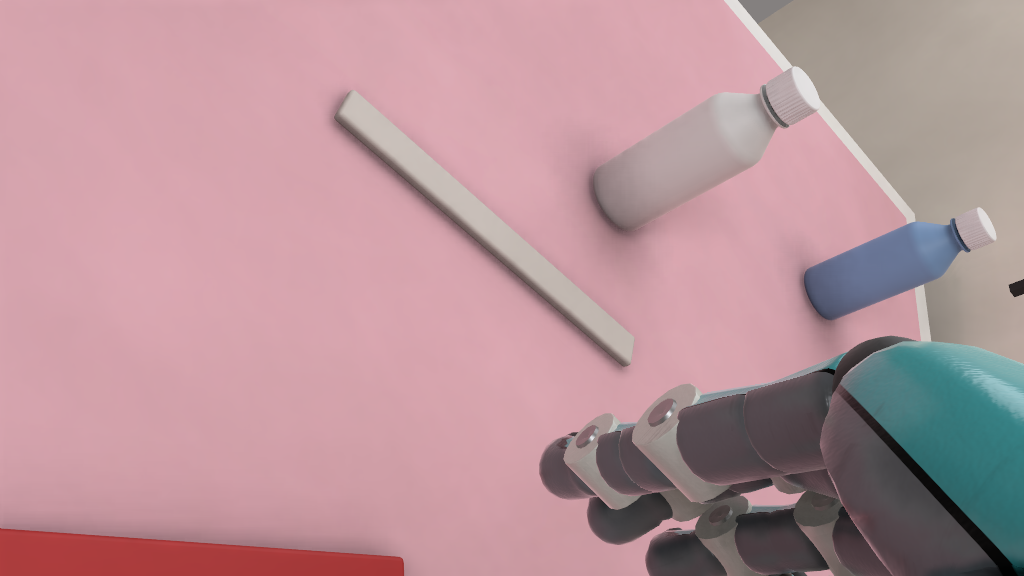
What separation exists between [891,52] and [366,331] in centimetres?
117.1

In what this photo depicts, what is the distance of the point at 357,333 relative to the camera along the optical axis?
0.366 metres

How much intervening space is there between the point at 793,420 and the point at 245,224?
290 millimetres

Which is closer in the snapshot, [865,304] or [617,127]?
[617,127]

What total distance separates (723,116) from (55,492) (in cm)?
35.5

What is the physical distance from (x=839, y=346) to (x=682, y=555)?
1.982 ft

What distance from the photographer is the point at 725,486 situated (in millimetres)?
108

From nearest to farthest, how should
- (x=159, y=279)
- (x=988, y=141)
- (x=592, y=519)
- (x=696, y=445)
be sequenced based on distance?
(x=696, y=445)
(x=592, y=519)
(x=159, y=279)
(x=988, y=141)

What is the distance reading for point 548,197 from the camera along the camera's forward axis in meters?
0.499

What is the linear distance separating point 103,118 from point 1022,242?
0.900 metres

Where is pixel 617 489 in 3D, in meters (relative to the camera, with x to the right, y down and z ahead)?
(0.014, 0.026, 0.120)

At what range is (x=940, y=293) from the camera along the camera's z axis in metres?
0.967

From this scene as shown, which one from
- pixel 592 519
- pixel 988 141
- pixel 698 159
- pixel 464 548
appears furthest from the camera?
pixel 988 141

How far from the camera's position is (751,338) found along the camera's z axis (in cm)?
60.0

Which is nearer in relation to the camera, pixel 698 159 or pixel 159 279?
pixel 159 279

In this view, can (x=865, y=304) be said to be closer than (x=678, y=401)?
No

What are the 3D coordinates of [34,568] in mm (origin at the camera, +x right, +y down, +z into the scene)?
(-126, 74, 241)

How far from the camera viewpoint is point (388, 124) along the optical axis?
0.420 meters

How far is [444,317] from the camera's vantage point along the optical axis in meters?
0.405

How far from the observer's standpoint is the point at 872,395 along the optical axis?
0.077 metres

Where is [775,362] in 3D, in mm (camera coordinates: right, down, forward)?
(176, 50, 611)

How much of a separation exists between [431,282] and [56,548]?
0.197 metres

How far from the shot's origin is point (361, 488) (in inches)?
13.32
